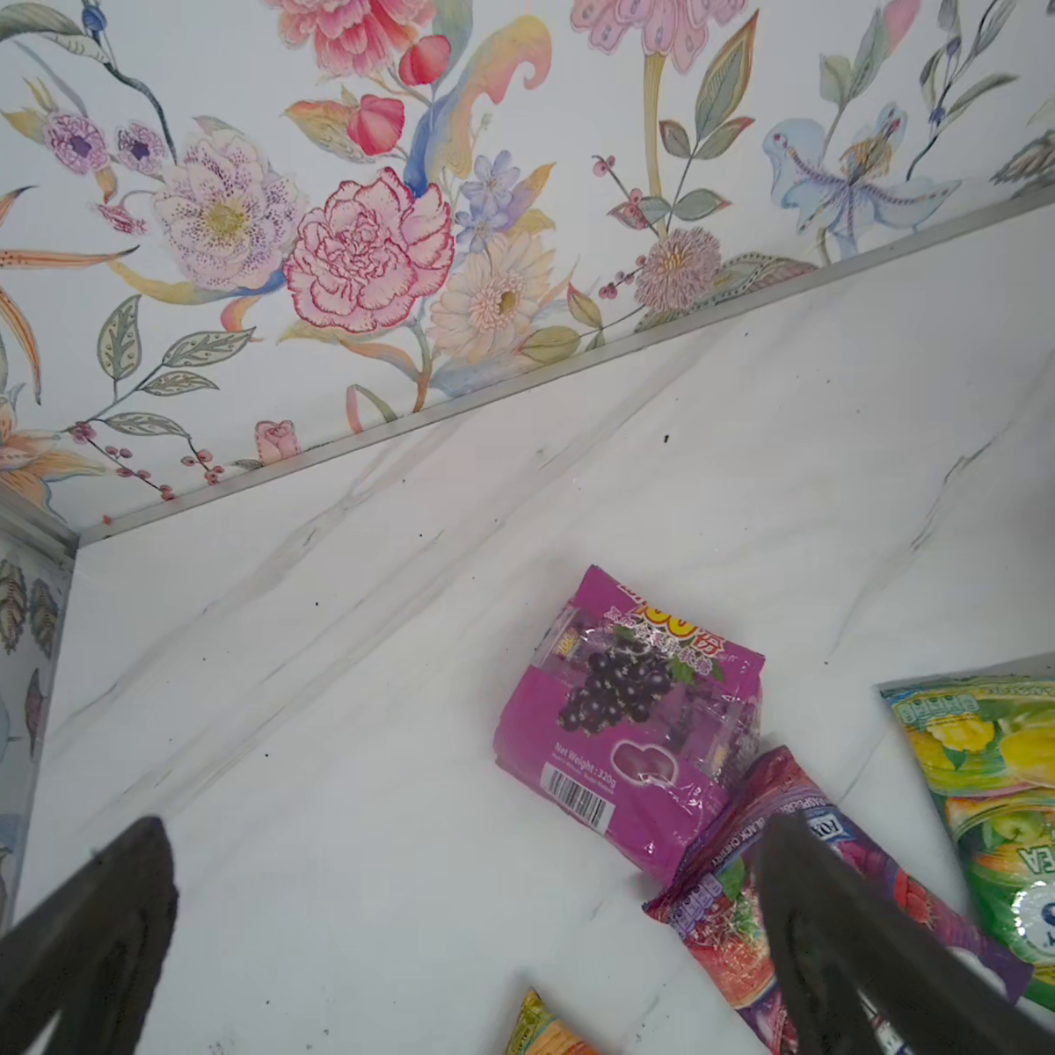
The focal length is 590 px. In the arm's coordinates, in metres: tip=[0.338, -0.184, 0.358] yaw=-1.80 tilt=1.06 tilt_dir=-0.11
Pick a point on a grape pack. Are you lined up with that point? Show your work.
Grape pack: at (628, 721)
Spot straight below the gripper: (582, 910)
Gap right in the picture ≈ 0.042 m
Gap up in the picture ≈ 0.092 m
Picture right, in the arm's axes = (cos(yaw), sin(yaw)) = (cos(-1.80), sin(-1.80)) = (-0.227, -0.974)
Picture up, in the arm's axes = (-sin(yaw), cos(yaw)) = (0.974, -0.227)
Move = gap right · picture right + gap up · picture up = 0.042 · (-0.227, -0.974) + 0.092 · (0.974, -0.227) = (0.080, -0.062) m
Goal = tip + move = (0.338, -0.184) + (0.080, -0.062) = (0.418, -0.246) m
Length of the move = √(0.080² + (-0.062)²) = 0.101 m
Lined up (within 0.02 m)? 0.101 ≥ 0.02, so no
